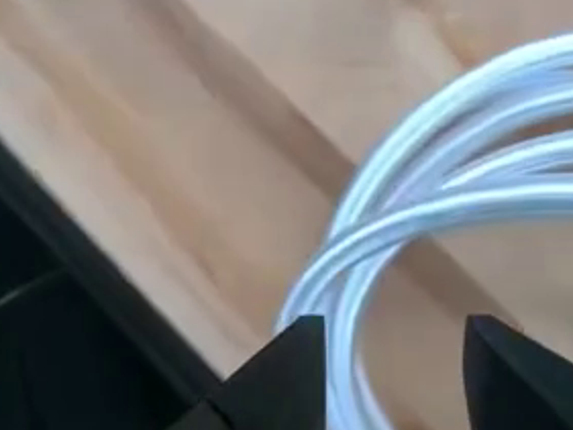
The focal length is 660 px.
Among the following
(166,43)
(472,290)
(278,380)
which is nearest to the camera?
(278,380)

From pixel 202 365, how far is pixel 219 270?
0.134 feet

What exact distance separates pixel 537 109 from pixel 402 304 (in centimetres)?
6.4

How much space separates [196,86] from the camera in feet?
0.598

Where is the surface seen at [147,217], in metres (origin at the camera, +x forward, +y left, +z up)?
(0.214, 0.043, -0.001)

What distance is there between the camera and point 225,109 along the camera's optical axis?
0.179 metres

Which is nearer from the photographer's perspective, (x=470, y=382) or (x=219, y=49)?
(x=470, y=382)

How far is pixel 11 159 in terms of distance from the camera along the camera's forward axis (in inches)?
9.66

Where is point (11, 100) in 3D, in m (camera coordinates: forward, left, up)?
(0.233, 0.093, 0.039)

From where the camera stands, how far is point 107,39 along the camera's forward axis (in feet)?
0.642

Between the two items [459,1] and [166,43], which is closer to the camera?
[459,1]

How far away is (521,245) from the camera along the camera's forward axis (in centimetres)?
14.3

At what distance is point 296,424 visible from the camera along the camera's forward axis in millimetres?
74

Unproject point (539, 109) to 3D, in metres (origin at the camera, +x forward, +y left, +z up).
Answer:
(0.122, -0.048, 0.020)

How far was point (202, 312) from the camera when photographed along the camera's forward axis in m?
0.215

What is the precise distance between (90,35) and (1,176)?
0.076 m

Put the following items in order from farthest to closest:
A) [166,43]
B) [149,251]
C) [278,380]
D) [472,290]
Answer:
1. [149,251]
2. [166,43]
3. [472,290]
4. [278,380]

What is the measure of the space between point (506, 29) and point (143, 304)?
15.2cm

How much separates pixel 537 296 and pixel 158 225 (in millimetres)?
119

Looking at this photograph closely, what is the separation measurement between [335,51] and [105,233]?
0.375 ft

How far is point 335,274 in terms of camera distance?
14.3 centimetres

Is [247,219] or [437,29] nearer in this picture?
[437,29]

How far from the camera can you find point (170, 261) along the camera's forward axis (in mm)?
215
